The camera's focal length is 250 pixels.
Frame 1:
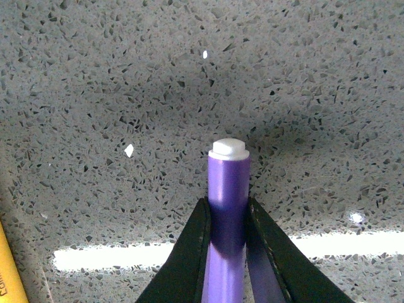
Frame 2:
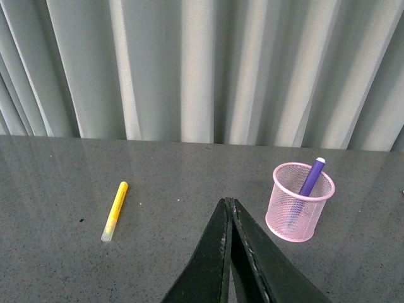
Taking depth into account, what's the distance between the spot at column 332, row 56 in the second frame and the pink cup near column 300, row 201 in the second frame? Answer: ~409 millimetres
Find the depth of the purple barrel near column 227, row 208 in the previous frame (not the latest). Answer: ~89 millimetres
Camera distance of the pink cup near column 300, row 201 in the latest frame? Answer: ~353 millimetres
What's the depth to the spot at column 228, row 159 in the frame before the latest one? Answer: ~86 millimetres
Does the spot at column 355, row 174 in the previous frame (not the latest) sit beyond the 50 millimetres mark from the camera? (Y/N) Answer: Y
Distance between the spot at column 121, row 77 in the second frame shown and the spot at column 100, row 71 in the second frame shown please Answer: ~62 millimetres
